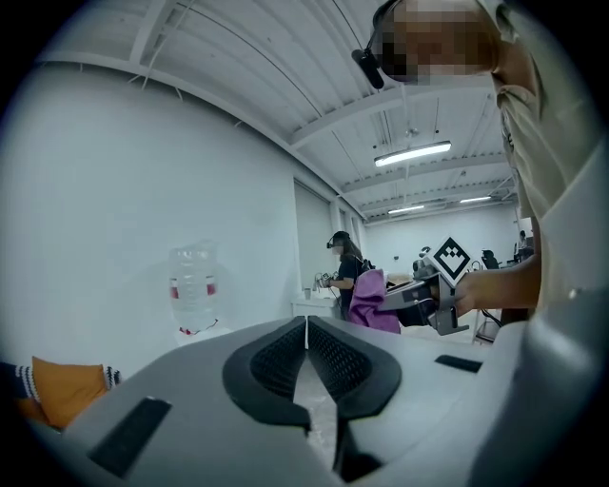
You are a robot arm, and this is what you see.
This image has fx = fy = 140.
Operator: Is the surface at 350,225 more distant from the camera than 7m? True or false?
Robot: false
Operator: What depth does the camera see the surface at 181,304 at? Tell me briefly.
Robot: Around 0.57m.
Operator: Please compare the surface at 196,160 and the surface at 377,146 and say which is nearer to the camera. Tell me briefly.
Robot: It's the surface at 196,160.
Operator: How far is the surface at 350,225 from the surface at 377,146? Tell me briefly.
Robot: Around 2.57m, point to point.
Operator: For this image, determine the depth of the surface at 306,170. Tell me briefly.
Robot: About 2.69m from the camera.
